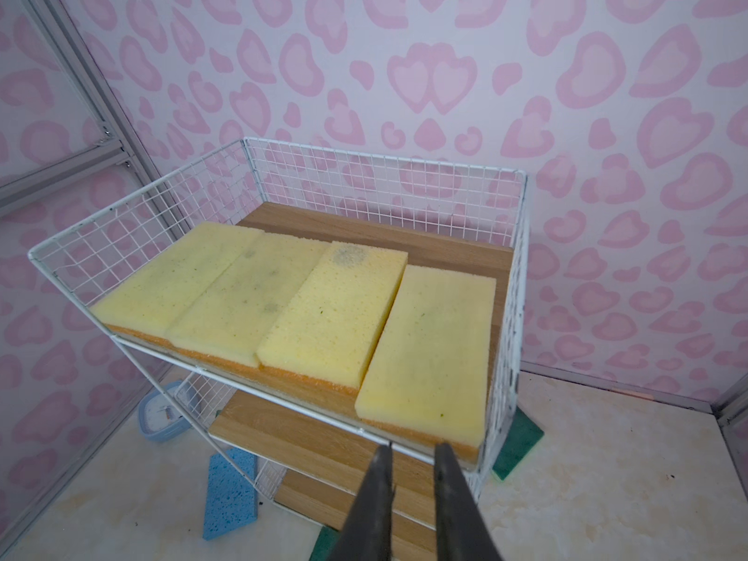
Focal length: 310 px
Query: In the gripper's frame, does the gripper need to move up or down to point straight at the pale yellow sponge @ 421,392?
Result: The gripper should go down.
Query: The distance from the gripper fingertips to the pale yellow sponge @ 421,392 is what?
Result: 8.3 centimetres from the fingertips.
